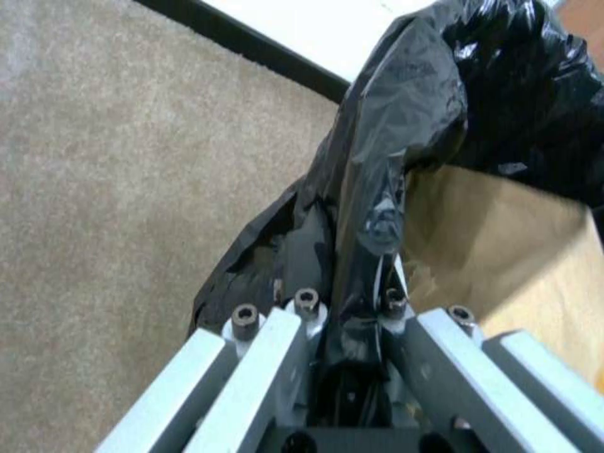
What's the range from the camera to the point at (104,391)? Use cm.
37.4 centimetres, roughly.

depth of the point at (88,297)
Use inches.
The point at (88,297) sits about 15.5 inches away.

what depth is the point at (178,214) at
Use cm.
About 47.9 centimetres from the camera.

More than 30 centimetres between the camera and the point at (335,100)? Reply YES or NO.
YES

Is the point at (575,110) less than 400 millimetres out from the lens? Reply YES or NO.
YES

